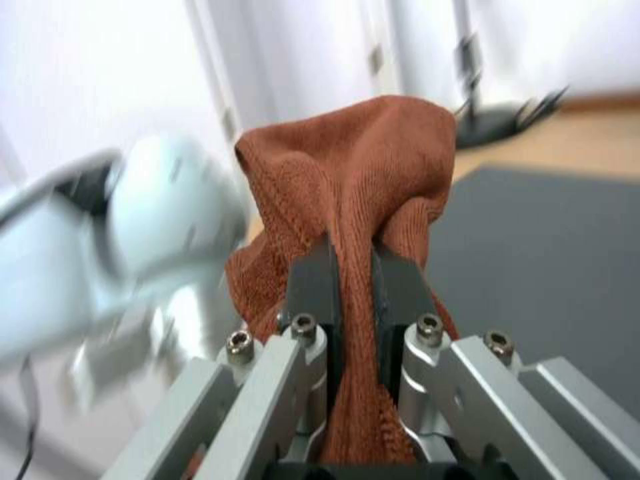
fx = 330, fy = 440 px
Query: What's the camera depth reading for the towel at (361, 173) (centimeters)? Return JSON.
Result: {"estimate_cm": 13.7}
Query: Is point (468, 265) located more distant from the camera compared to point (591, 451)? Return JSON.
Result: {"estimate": true}
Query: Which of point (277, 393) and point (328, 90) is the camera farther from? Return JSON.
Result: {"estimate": "point (328, 90)"}
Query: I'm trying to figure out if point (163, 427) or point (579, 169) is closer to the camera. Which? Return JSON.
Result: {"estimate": "point (163, 427)"}
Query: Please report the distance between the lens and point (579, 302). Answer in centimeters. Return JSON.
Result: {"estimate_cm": 26.3}
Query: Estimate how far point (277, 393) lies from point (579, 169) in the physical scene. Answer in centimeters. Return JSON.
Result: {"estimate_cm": 52.8}
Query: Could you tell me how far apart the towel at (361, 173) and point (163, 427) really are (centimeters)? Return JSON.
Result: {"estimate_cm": 10.1}
